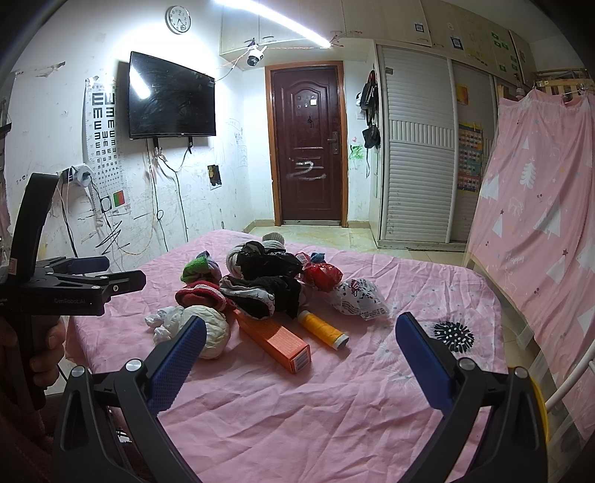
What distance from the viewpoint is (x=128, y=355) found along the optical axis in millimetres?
177

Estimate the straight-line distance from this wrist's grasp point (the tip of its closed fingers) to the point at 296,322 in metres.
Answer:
0.12

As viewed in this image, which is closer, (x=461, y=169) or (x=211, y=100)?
(x=211, y=100)

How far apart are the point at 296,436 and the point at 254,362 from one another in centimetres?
8.4

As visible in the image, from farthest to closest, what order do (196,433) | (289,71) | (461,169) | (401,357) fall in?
(289,71) → (461,169) → (401,357) → (196,433)

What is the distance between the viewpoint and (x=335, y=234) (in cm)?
250.8

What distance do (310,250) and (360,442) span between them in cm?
32.1

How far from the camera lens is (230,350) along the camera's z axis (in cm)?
20.5

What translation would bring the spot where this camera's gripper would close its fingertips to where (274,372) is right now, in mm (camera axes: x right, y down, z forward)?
(-23, 67, 52)

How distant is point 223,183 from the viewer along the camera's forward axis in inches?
80.48

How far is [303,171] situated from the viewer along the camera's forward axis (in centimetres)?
257.8

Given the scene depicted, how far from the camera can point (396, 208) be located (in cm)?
196.2

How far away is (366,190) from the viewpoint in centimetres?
251.2

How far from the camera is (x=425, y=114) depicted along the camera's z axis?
60.00 inches

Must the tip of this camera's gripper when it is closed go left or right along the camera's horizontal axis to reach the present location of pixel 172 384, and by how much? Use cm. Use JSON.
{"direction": "left", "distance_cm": 5.1}

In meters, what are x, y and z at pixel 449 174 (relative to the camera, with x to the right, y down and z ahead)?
(1.415, -0.746, 1.709)

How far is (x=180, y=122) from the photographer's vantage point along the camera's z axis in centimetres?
118.2

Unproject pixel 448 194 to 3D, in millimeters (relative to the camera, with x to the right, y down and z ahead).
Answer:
(1428, -571, 1793)

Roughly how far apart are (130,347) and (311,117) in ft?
8.83

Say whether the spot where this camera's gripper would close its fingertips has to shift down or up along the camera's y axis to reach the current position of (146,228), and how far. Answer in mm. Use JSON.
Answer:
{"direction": "up", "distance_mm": 184}

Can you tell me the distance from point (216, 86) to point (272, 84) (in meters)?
0.82

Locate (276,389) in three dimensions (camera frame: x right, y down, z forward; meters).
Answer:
(-0.018, 0.111, 0.162)

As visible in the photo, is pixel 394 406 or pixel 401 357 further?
pixel 401 357

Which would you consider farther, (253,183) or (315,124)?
(253,183)

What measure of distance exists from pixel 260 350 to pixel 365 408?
0.11 metres

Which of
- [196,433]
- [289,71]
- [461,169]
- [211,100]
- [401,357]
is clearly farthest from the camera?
[289,71]

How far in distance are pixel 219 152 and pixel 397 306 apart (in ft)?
6.95
